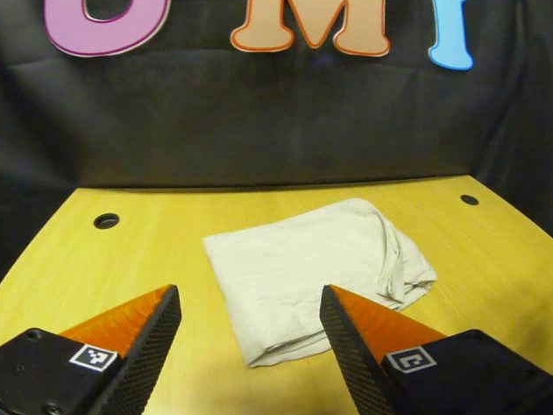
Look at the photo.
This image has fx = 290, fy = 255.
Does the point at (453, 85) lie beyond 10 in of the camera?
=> Yes
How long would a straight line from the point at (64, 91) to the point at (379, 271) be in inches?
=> 24.3
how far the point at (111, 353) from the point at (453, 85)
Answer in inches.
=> 31.0
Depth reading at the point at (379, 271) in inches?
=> 14.4
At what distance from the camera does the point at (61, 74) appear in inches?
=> 13.0
